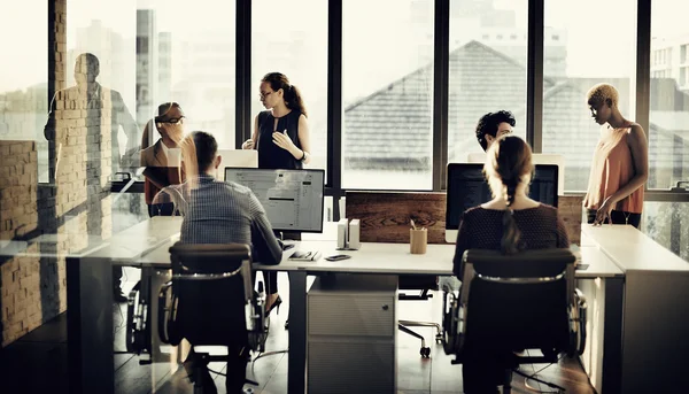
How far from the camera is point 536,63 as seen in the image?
7.32m

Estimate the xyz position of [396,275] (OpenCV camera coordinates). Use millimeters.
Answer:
(253, 377, 4555)

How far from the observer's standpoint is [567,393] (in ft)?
15.8

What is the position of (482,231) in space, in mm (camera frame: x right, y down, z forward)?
(562, 140, 3828)

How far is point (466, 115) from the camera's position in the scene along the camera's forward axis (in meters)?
7.48

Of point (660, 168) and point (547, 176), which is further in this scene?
point (660, 168)

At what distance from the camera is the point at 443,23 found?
738cm

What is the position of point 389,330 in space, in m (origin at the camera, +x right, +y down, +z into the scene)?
(0.21, 0.62, 4.38)

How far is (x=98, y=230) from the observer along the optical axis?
3799 millimetres

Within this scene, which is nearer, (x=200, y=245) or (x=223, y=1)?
(x=200, y=245)

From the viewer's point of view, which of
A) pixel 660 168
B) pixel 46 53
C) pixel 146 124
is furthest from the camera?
pixel 660 168

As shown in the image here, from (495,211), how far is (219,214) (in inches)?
47.5

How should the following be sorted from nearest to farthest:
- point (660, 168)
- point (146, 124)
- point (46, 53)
1. point (46, 53)
2. point (146, 124)
3. point (660, 168)

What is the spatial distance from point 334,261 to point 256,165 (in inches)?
38.8

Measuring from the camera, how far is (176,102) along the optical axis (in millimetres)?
5789

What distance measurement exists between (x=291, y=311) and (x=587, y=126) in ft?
12.5

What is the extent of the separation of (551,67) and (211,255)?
4.31 metres

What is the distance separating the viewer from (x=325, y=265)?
444 cm

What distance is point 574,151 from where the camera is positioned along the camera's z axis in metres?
7.36

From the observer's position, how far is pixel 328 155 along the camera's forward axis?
25.0ft

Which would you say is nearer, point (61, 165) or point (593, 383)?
point (61, 165)

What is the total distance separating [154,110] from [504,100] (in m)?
3.68

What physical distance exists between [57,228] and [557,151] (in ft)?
15.7
